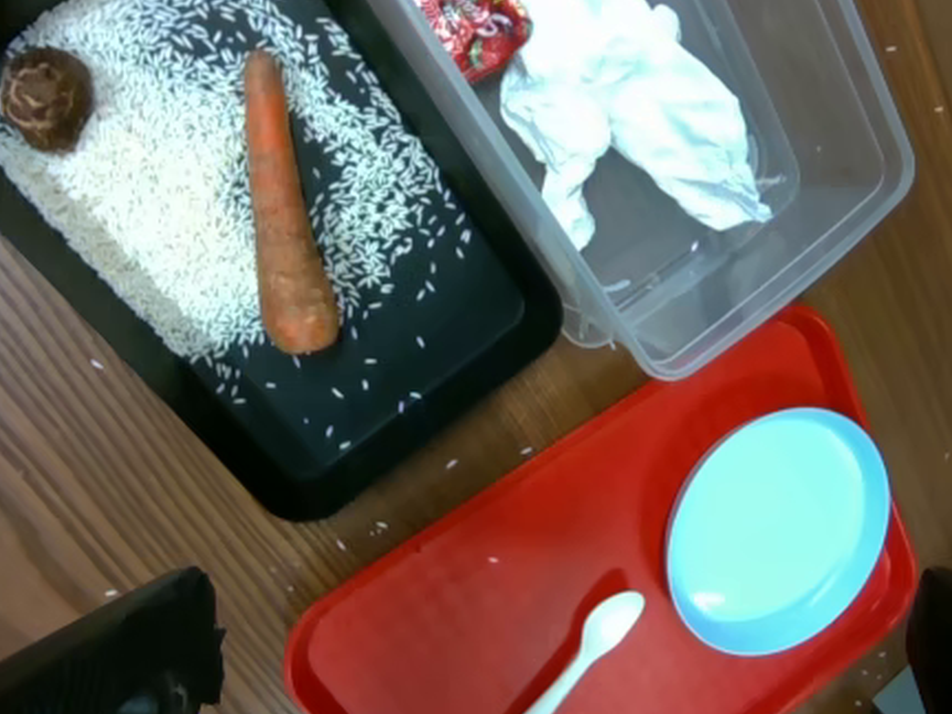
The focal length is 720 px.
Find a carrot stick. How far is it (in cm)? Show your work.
Position in the image: (298, 309)
Opposite edges: (245, 88), (309, 351)
Size in the image = √((309 - 245)² + (351 - 88)²) = 271 px
Real size ≈ 12.8 cm
Depth = focal length × real size / size in the image = 720 × 12.8 / 271 = 34.0 cm
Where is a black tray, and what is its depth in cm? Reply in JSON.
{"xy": [485, 325], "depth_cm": 41.4}
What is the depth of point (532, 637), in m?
0.467
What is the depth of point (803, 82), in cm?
39.5
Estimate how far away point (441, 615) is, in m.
0.442
